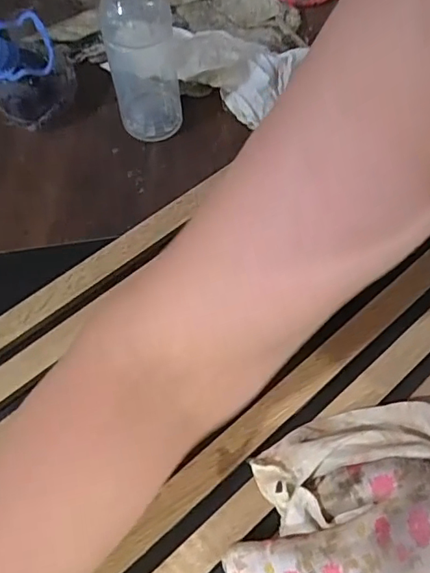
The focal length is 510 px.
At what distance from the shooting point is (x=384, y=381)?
12.72 inches

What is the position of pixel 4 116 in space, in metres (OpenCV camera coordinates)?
(-0.223, -0.182, 0.563)

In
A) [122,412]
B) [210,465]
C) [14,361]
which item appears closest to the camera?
[122,412]

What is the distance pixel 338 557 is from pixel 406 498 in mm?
44

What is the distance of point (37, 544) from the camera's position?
219 mm

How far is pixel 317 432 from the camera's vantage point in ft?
0.995

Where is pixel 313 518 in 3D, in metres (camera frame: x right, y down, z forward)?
(0.052, 0.123, 0.267)

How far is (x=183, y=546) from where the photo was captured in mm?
286

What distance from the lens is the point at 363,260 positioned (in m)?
0.198

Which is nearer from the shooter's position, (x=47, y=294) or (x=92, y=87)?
(x=47, y=294)

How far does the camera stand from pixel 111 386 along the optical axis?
0.233 metres

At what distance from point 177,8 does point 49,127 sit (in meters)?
0.220

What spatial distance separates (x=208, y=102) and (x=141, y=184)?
0.423ft

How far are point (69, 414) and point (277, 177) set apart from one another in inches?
5.40

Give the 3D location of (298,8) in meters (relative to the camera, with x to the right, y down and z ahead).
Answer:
(0.102, -0.337, 0.617)

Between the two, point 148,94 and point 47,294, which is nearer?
point 47,294

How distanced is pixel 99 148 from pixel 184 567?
0.417 m

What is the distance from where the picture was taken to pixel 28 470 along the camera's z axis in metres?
0.223

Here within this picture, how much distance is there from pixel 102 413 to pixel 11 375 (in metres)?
0.127

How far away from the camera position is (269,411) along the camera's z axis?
0.318 metres

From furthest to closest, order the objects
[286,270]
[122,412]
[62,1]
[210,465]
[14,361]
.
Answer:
[62,1], [14,361], [210,465], [122,412], [286,270]

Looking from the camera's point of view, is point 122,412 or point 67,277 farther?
point 67,277

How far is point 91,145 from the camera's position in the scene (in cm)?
55.0
